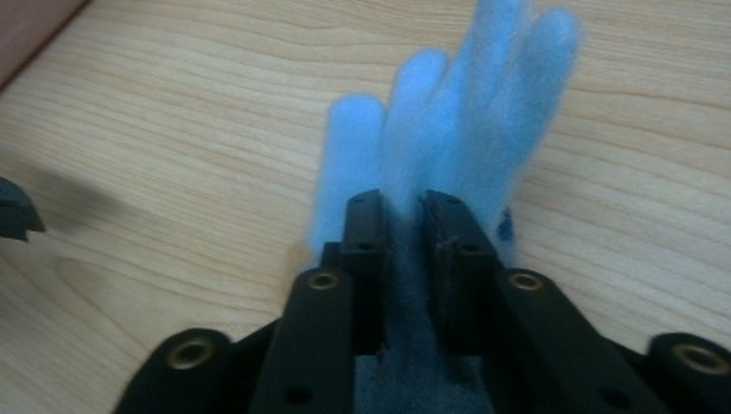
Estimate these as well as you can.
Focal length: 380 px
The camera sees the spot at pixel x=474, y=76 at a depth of 11.7 centimetres.
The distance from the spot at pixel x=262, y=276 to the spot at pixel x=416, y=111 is 7.1 centimetres.
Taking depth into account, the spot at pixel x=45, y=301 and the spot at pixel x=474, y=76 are 16.1 centimetres apart.
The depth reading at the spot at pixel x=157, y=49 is 17.1 centimetres.
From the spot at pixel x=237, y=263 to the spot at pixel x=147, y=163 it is 6.0 centimetres.
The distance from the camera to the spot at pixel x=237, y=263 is 12.2 centimetres.
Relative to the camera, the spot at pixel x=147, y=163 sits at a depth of 14.5 centimetres.
